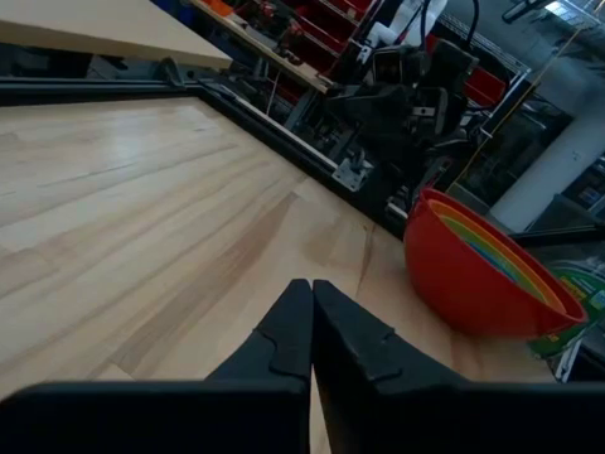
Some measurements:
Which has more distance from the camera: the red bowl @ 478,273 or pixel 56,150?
the red bowl @ 478,273
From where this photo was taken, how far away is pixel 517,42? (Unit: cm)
478 centimetres
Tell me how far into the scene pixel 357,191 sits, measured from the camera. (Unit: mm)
727 millimetres
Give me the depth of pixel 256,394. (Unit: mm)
35 millimetres
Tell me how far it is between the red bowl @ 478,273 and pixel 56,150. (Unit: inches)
18 inches
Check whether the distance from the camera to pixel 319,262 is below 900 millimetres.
yes
